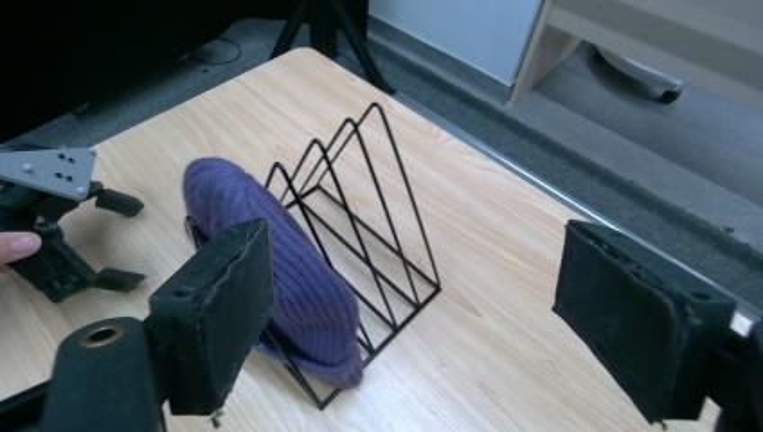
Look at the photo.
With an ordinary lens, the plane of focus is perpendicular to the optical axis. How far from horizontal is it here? About 36 deg.
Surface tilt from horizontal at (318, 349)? About 64 deg.
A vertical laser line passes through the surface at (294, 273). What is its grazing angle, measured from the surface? About 40 deg.
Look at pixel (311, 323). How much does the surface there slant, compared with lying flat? About 89 deg.
